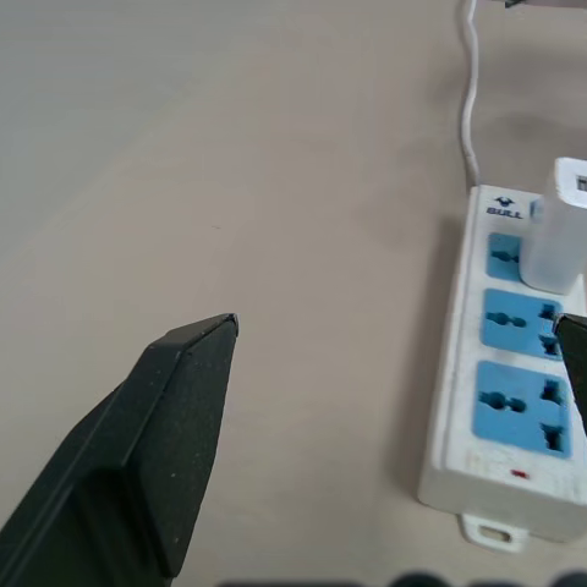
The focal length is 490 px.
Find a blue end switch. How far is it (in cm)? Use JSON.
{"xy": [521, 410], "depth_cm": 17.5}
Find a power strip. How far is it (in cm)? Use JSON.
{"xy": [510, 465], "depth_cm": 16.0}
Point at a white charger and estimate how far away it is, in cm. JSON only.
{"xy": [575, 208], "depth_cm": 18.4}
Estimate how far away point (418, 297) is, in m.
0.251
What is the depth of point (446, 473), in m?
0.161
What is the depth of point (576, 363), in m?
0.096
